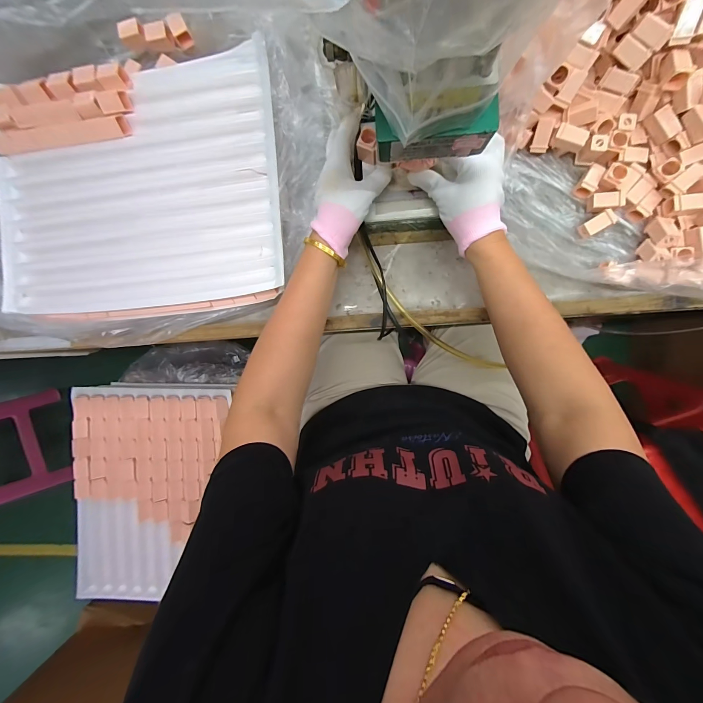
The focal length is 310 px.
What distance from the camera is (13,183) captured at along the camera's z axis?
0.43m

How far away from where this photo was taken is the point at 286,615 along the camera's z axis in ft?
0.59

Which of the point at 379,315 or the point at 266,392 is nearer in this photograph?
the point at 266,392

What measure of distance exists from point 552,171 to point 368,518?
0.48 m

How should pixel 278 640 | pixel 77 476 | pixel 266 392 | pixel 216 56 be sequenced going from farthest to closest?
pixel 77 476, pixel 216 56, pixel 266 392, pixel 278 640

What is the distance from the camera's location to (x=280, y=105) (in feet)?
1.27

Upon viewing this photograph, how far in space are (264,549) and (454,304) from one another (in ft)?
1.19

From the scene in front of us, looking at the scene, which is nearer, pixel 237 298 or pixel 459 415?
pixel 459 415

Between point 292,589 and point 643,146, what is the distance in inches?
23.65

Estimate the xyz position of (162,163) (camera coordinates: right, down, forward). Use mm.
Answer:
(-253, -251, 418)

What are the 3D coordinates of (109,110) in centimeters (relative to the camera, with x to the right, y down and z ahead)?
(-31.4, -31.3, 40.6)

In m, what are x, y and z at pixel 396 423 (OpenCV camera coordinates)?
(0.052, 0.082, 0.358)

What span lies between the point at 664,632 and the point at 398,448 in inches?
7.51

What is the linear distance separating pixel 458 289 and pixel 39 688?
1.29 metres

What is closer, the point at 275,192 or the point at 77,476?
the point at 275,192

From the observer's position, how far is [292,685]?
157 millimetres

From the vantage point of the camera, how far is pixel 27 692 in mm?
737

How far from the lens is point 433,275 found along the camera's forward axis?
0.44m

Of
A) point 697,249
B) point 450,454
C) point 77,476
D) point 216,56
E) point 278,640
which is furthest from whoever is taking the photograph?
point 77,476

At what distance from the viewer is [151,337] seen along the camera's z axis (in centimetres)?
43.8

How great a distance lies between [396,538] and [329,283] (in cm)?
26.8

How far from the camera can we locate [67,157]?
423mm

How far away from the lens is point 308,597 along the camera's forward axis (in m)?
0.19
